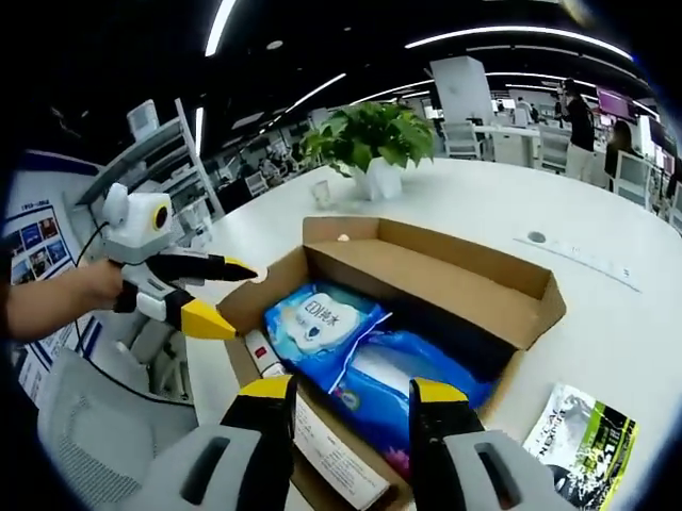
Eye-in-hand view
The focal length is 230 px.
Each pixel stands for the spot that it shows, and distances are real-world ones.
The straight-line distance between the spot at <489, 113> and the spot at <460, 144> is 2.36 metres.
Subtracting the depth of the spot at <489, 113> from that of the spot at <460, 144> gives -0.77 metres.
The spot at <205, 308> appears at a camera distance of 0.14 metres.
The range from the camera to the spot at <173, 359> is 1.21 metres.
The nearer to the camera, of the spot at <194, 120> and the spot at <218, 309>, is the spot at <218, 309>.
